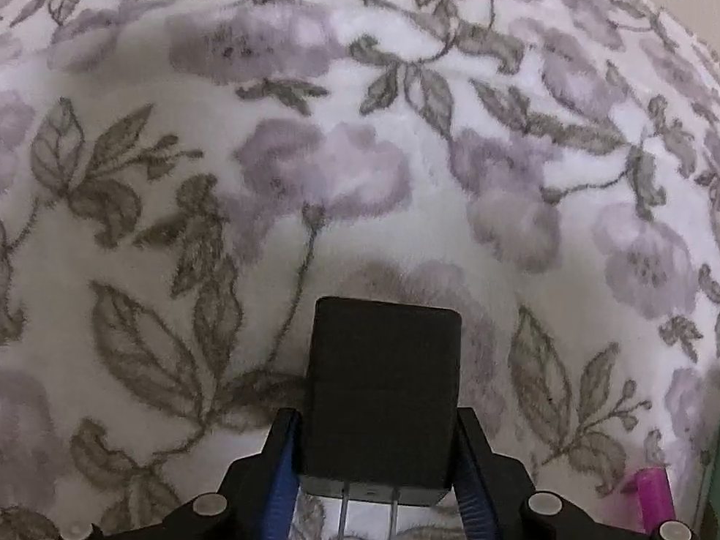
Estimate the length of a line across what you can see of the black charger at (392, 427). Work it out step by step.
Actual span ≈ 3.7 cm
Edge pixels: (304, 417), (454, 434)
Span in the image = sqrt((454 - 304)^2 + (434 - 417)^2) = 151 px
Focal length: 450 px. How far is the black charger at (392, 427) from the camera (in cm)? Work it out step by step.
Depth = focal length * actual span / span in the image = 450 * 3.7 / 151 = 11.0 cm
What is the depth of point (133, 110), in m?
0.15
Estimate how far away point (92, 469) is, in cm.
12.2
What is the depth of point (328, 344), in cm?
11.4
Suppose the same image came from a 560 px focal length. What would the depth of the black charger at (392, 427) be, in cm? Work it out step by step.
Depth = focal length * actual span / span in the image = 560 * 3.7 / 151 = 13.7 cm
